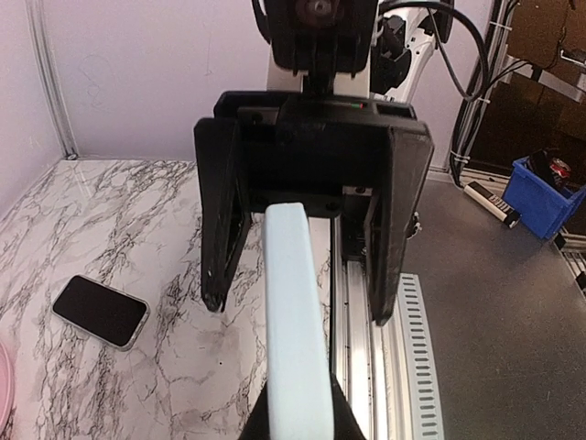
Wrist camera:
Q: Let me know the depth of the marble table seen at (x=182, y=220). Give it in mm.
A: 493 millimetres
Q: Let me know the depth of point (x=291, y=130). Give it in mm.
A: 135 millimetres
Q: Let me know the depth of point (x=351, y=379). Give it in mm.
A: 320 millimetres
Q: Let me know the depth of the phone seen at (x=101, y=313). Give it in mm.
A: 340 millimetres
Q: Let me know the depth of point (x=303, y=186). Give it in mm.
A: 163 millimetres
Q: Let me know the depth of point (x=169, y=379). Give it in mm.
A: 302 millimetres
